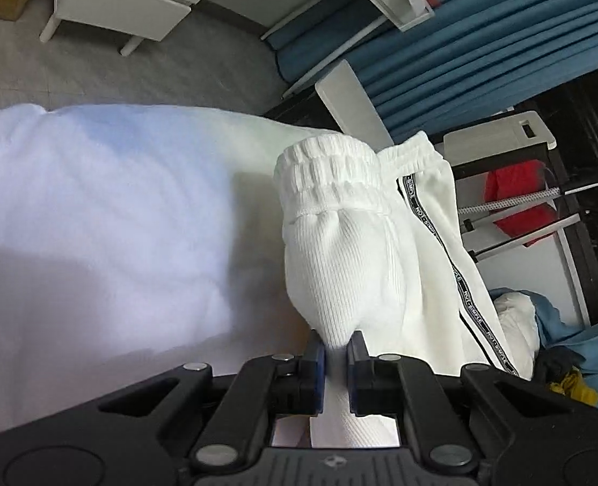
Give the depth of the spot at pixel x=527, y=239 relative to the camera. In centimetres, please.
About 124.9 centimetres.

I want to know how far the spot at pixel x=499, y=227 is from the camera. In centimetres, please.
About 148.3 centimetres.

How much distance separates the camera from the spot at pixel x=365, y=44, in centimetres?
About 177.9 centimetres.

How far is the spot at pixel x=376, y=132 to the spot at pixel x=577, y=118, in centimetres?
About 97.8 centimetres.

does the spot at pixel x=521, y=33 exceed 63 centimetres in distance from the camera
Yes.

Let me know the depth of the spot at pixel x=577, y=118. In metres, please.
About 1.433 metres.

